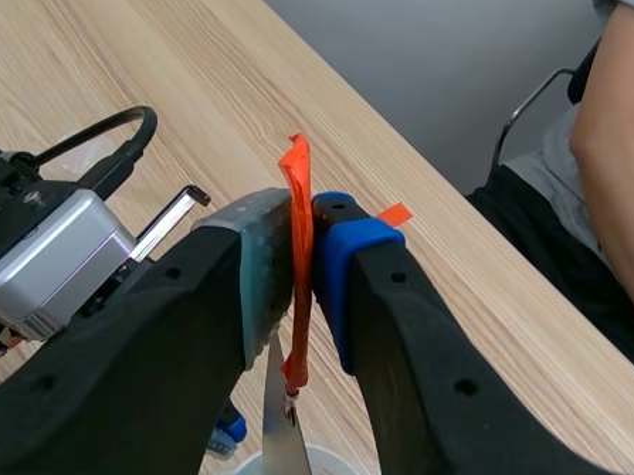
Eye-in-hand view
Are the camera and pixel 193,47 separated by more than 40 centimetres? Yes
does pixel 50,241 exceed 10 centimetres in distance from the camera Yes
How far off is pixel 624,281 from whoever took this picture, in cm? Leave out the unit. 65.4
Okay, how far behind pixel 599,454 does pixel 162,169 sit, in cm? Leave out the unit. 9.0
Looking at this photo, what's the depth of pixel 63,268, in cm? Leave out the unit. 18.5
